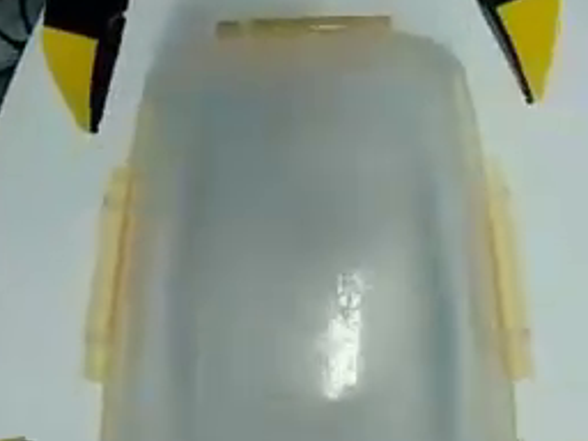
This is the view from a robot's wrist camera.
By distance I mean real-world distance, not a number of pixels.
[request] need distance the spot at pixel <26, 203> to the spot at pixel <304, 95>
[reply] ~15.7 centimetres.
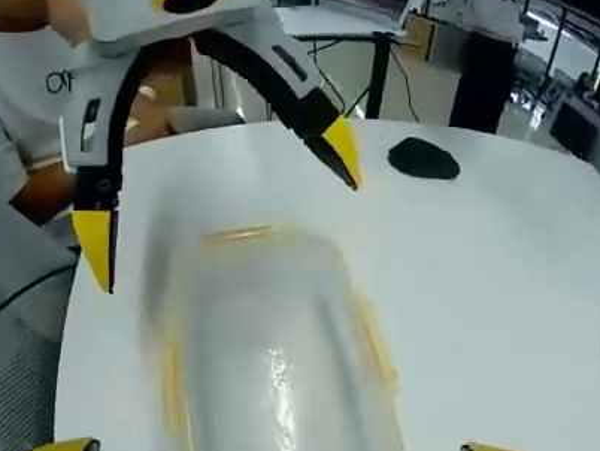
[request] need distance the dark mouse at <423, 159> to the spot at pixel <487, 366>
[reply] ~27.5 centimetres.
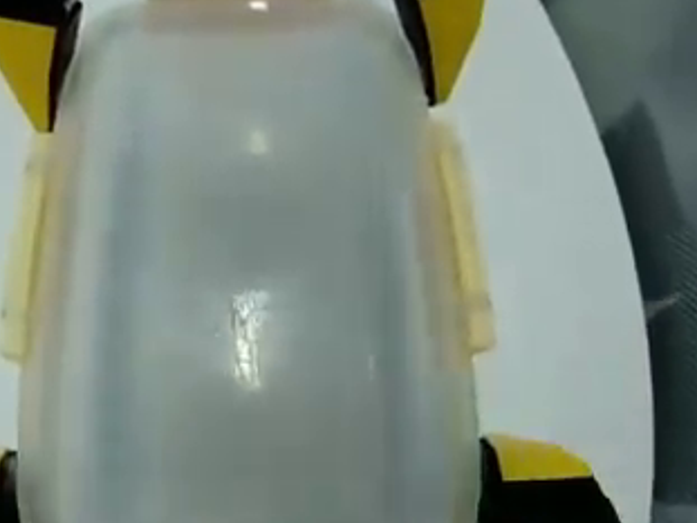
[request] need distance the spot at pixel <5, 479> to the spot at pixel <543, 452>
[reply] ~11.9 centimetres.
